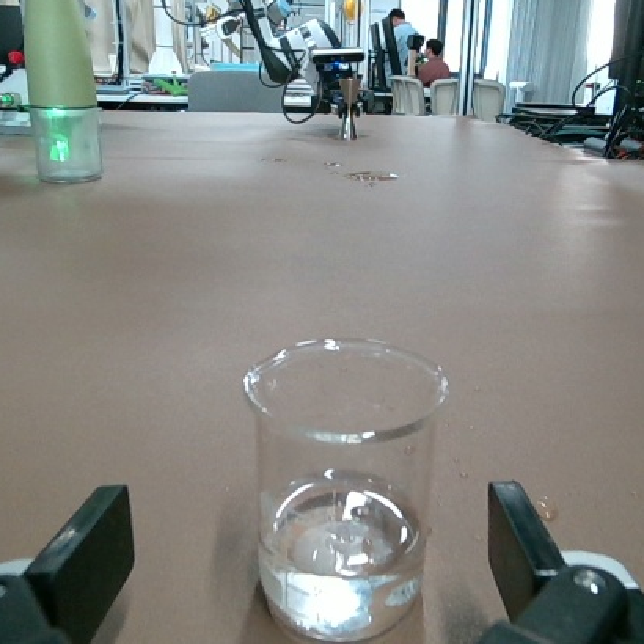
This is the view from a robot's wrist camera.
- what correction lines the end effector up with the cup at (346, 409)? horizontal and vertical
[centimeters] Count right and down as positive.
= 0.9, -2.2
